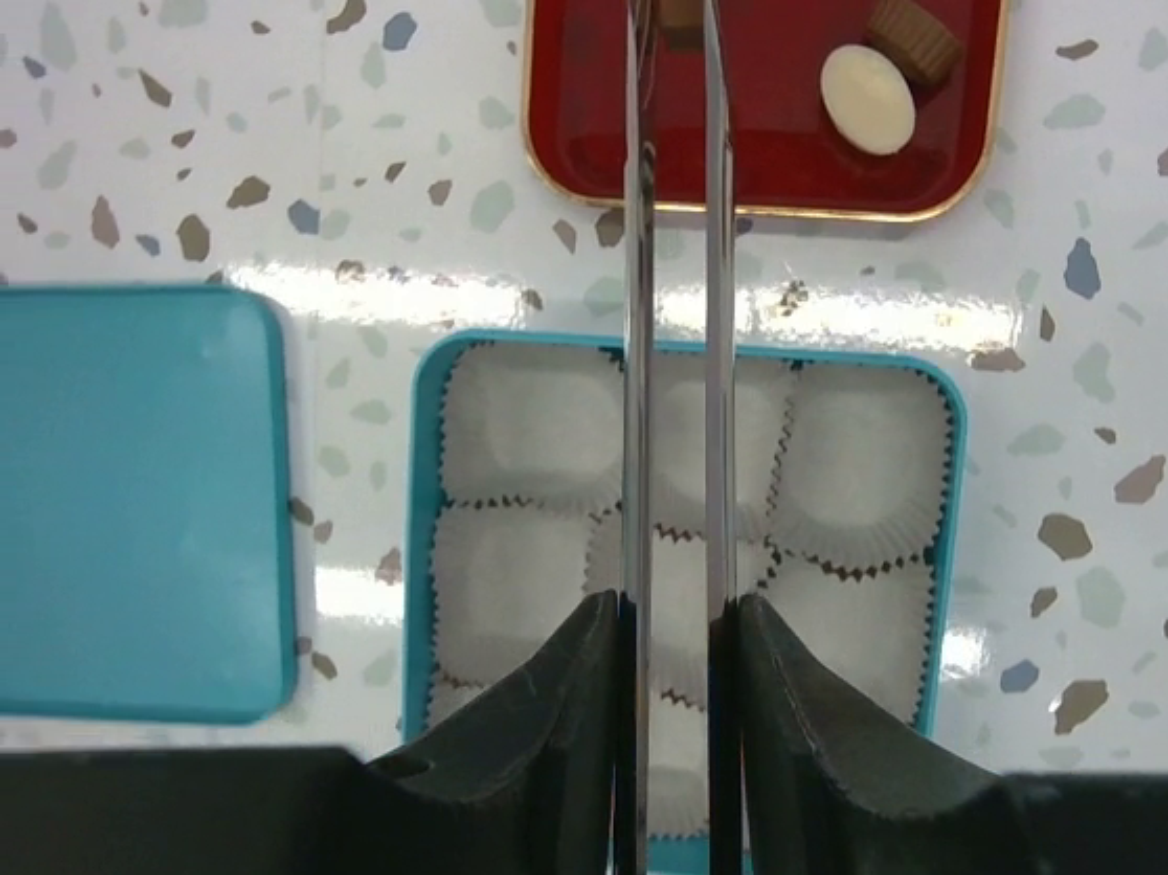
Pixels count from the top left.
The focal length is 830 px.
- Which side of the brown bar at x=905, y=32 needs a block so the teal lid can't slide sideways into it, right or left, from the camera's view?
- left
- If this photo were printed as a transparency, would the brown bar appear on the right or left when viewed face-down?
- left
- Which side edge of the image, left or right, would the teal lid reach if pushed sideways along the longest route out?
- right
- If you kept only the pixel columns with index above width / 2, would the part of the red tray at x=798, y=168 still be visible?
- yes
